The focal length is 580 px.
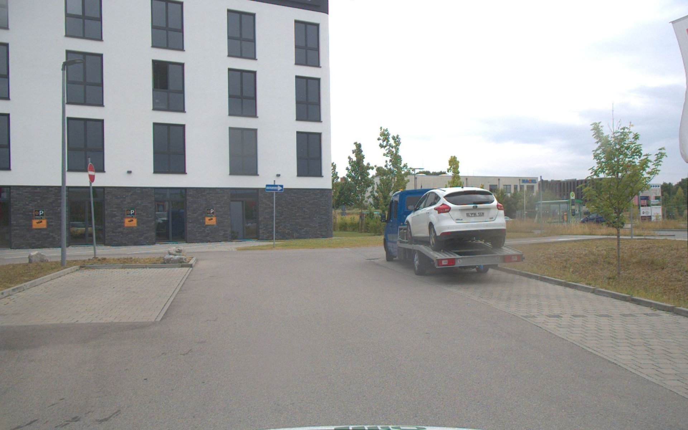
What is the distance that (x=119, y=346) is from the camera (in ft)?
22.4

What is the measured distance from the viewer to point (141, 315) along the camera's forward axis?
9.12m

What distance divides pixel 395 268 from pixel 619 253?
29.8ft

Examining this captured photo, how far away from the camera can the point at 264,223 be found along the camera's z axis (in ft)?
110

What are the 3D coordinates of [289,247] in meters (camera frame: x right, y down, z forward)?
(-2.75, 1.58, 26.42)

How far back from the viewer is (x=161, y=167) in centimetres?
3097

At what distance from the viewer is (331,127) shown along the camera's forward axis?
1411 inches

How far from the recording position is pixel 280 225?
33.8m

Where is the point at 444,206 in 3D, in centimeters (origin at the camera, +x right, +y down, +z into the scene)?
(224, -12, 1370)

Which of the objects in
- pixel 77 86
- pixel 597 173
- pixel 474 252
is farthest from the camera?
pixel 77 86

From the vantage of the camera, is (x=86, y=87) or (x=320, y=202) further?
(x=320, y=202)

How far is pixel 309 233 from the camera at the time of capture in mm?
34751

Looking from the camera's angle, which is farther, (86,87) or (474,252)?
(86,87)

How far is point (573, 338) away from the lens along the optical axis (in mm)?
7354

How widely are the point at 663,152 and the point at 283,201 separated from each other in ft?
70.6

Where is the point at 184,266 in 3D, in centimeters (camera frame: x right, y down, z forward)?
(-491, 157, 1718)

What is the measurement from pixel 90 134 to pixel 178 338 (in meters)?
25.2

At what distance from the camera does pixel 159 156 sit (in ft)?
102

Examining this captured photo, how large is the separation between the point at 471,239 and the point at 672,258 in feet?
32.0

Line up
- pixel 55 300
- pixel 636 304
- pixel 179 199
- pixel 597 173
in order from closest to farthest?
pixel 636 304 < pixel 55 300 < pixel 597 173 < pixel 179 199

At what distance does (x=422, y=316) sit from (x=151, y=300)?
5.19 m

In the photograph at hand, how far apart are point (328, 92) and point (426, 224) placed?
22.4 meters
